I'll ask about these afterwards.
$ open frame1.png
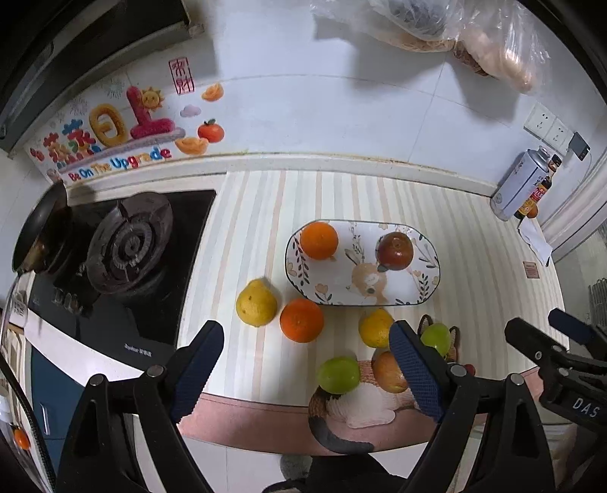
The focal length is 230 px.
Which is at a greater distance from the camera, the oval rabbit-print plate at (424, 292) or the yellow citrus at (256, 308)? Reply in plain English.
The oval rabbit-print plate is the more distant one.
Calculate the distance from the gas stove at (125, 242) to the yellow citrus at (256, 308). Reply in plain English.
Straight line: 353 mm.
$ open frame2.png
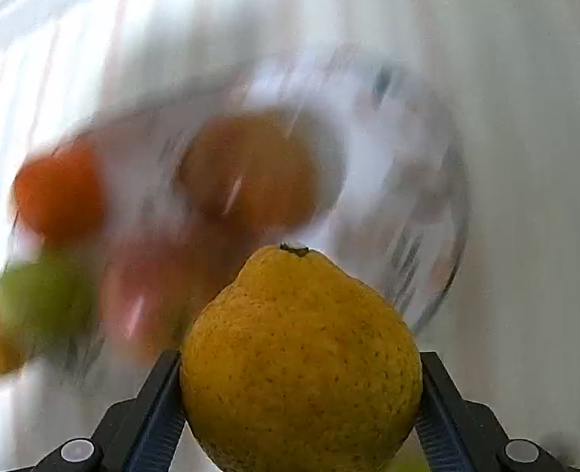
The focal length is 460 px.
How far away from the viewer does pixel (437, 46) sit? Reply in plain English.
Around 222 mm.
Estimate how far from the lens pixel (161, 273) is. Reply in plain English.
173 mm.
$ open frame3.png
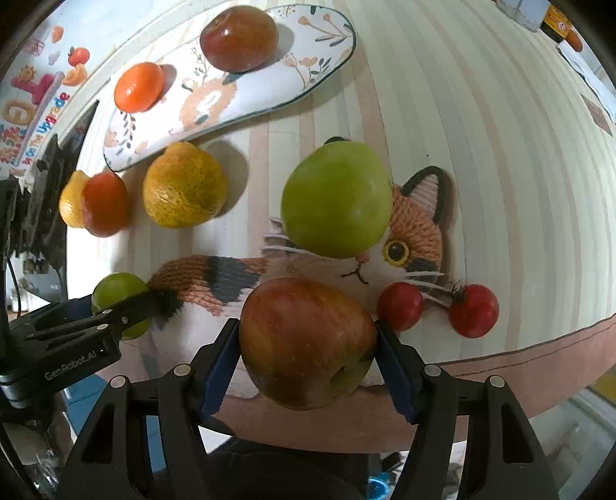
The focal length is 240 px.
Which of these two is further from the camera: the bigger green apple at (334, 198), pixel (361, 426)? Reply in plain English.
Pixel (361, 426), I'd say.
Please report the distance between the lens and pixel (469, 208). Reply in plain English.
Looks like 123 mm.
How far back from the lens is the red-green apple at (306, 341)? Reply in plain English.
81 mm from the camera.
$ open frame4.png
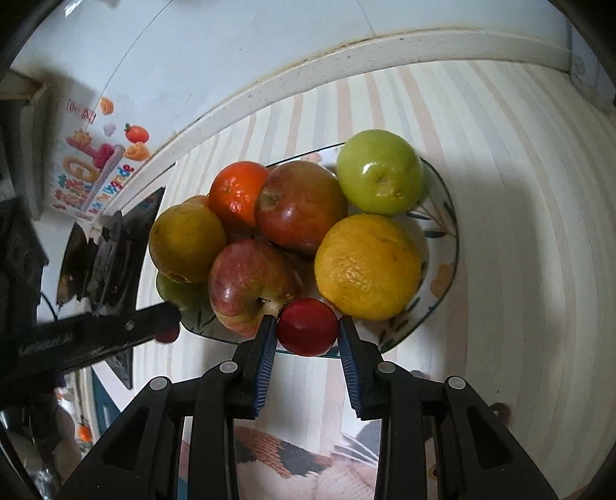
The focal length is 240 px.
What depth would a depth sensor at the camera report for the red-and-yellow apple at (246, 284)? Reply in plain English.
Close to 131 mm.
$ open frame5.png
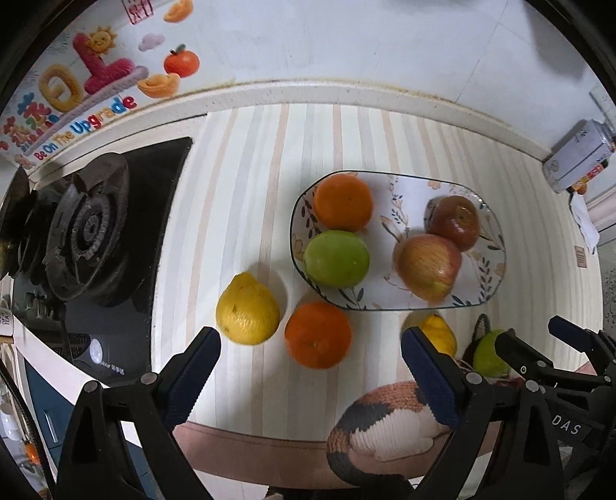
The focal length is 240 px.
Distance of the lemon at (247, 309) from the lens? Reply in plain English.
I'd say 193 mm.
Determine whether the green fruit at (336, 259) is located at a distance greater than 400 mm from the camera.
No.
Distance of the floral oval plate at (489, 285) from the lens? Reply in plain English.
The depth is 229 mm.
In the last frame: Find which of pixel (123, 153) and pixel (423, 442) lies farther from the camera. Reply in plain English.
It would be pixel (123, 153).
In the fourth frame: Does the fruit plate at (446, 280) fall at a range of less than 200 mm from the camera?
Yes.
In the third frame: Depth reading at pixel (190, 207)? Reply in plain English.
Around 122 mm.
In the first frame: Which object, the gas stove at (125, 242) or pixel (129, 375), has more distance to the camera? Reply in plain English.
My answer is the gas stove at (125, 242).
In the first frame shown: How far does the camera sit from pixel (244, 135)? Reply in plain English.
Estimated at 434 mm.
